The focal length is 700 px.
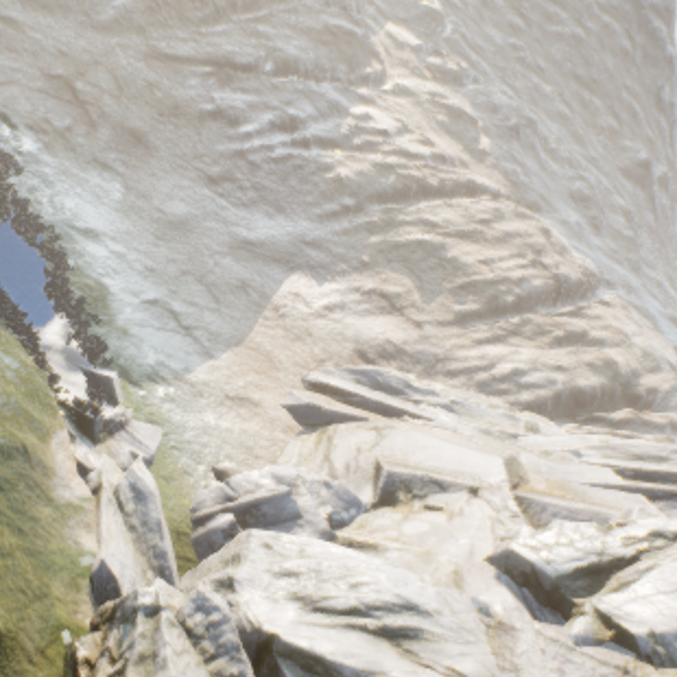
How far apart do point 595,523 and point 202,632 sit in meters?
11.8

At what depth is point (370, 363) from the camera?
32166 mm

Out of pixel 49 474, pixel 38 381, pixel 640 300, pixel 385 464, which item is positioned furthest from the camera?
pixel 640 300

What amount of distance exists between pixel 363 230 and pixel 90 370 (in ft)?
72.1

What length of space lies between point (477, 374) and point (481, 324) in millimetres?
4784

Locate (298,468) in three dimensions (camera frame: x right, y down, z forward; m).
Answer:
(-1.40, 4.11, 22.49)

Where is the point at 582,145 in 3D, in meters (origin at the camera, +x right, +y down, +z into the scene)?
(26.29, -21.57, 81.78)

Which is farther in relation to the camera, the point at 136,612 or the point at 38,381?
the point at 38,381

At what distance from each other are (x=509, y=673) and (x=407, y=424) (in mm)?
12193

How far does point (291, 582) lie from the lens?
1560cm

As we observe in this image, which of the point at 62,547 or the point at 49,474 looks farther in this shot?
the point at 49,474

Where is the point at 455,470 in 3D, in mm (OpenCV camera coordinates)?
(3619, 4250, 23795)

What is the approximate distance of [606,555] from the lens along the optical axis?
18.8 m

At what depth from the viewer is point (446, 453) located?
24852mm

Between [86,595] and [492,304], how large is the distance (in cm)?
3099

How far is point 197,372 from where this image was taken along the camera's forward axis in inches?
966

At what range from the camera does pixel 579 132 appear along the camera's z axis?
83269mm

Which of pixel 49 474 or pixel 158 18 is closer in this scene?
pixel 49 474

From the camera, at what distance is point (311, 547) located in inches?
676

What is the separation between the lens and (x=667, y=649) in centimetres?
1646

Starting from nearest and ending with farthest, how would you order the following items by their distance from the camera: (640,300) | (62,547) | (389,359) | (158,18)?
(62,547) → (389,359) → (158,18) → (640,300)

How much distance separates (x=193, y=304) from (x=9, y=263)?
26.5 ft

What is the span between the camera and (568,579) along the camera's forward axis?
18.3 m
